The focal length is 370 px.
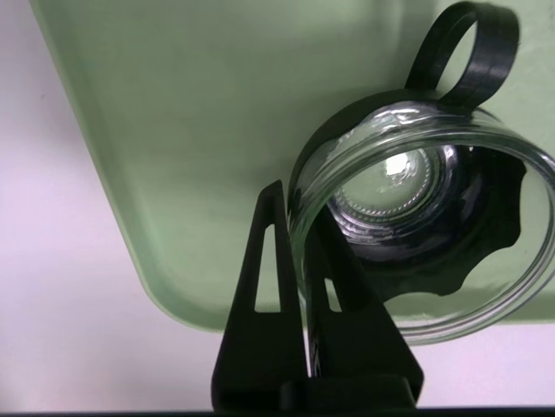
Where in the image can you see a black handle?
[476,55]

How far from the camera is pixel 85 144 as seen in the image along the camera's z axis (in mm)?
150

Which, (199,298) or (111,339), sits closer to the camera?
(199,298)

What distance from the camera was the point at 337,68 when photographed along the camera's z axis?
0.131 meters

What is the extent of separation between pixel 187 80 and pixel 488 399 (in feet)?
0.770

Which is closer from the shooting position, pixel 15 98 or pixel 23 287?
pixel 15 98

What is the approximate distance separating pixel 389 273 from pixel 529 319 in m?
0.072

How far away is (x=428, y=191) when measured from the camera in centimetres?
16.1

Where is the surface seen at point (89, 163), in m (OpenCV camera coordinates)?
(-0.080, -0.019, 0.155)

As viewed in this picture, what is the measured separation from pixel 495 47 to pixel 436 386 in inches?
7.20

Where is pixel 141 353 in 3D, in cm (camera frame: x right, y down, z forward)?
(-8.0, 8.5, 21.5)

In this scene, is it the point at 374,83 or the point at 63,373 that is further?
the point at 63,373

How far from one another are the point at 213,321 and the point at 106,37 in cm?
13.4

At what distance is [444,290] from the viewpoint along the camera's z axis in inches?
6.51

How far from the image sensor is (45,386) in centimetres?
23.9

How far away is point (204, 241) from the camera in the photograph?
6.68 inches

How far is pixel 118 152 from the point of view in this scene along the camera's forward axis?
150mm

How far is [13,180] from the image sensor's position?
161 millimetres
